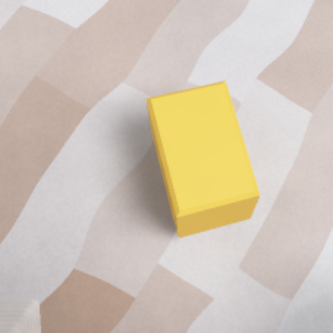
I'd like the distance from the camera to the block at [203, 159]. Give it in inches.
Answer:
Around 5.7 inches
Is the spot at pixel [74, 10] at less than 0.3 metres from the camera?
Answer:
Yes
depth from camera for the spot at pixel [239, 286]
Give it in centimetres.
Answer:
Around 16.1 centimetres
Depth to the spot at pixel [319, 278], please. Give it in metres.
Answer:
Around 0.161 metres
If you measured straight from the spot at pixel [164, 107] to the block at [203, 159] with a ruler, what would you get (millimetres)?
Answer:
Around 16 millimetres
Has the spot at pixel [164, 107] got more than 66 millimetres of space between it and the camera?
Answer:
Yes
